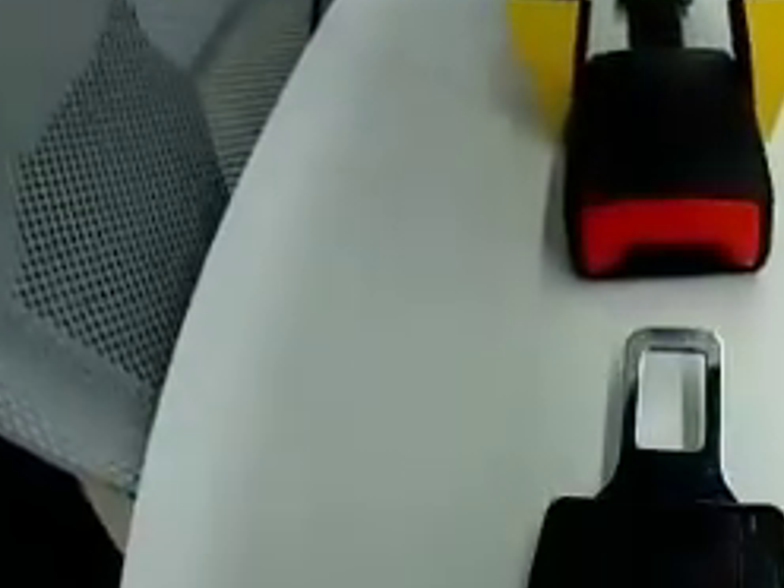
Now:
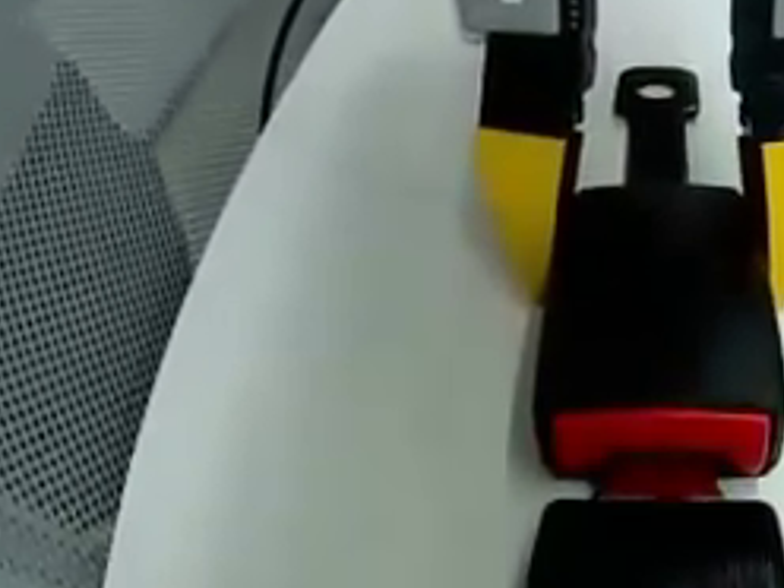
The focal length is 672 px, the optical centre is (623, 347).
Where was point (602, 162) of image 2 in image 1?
[608, 37]
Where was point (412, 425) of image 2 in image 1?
[449, 242]
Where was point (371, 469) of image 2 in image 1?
[412, 279]
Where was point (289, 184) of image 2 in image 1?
[334, 76]
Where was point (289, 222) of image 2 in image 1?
[335, 104]
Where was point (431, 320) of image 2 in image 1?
[465, 165]
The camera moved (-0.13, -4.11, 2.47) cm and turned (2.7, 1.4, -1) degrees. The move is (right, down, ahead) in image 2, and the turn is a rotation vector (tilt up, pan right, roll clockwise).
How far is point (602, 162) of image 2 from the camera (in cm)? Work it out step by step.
Same point in image 1: (608, 37)
Lens distortion: too large to triangulate
Estimated depth ~ 20.7 cm
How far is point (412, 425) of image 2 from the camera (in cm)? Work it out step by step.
Same point in image 1: (449, 242)
Lens distortion: too large to triangulate
Estimated depth ~ 15.9 cm
